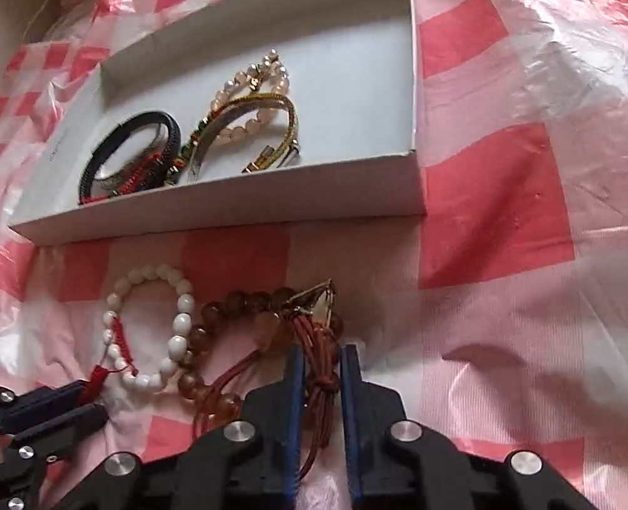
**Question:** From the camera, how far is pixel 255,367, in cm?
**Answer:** approx. 14.3 centimeters

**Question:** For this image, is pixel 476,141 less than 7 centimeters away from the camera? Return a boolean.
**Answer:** false

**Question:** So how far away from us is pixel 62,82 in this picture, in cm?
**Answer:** approx. 42.2 centimeters

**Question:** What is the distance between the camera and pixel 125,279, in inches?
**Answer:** approx. 7.4 inches

